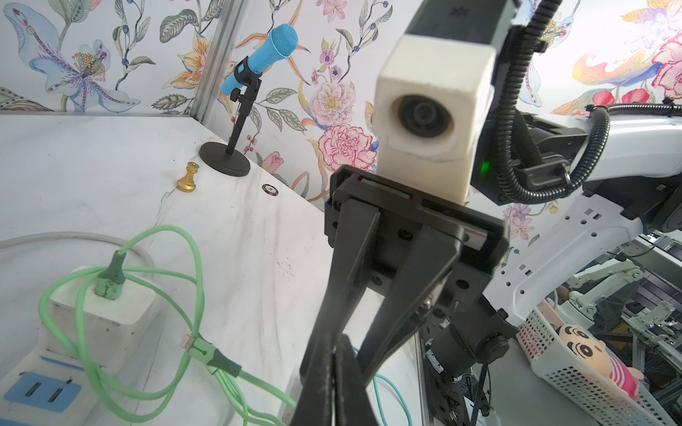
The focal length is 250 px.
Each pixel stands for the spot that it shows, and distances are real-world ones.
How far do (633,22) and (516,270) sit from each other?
0.56m

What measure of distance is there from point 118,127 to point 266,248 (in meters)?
0.35

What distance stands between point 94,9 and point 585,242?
2.613ft

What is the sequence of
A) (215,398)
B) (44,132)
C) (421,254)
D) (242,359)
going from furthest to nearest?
1. (44,132)
2. (242,359)
3. (215,398)
4. (421,254)

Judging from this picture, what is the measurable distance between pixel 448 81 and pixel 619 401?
860mm

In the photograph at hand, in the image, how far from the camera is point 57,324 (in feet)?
0.52

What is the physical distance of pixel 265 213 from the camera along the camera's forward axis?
51.5cm

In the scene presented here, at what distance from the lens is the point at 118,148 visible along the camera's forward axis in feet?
1.35

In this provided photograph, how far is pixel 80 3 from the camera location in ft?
1.24

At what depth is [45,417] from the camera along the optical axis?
0.15 metres

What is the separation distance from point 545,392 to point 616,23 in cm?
74.5

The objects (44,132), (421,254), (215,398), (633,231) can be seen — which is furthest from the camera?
(44,132)

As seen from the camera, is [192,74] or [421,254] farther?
[192,74]

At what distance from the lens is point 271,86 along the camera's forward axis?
2.244 ft

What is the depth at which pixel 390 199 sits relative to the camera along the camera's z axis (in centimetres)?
13.2

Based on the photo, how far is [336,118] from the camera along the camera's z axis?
67.5 centimetres

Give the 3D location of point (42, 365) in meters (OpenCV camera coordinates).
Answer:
(-0.202, 0.097, 0.168)

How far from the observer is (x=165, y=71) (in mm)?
572

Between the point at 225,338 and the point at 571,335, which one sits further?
the point at 571,335

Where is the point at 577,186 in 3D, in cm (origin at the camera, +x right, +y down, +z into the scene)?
(16.4, -1.8, 17.9)

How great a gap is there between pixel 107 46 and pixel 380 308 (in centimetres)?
63.7

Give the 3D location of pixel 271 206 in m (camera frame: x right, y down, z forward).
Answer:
(-0.152, -0.014, 0.547)

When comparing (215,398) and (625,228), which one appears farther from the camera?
(625,228)
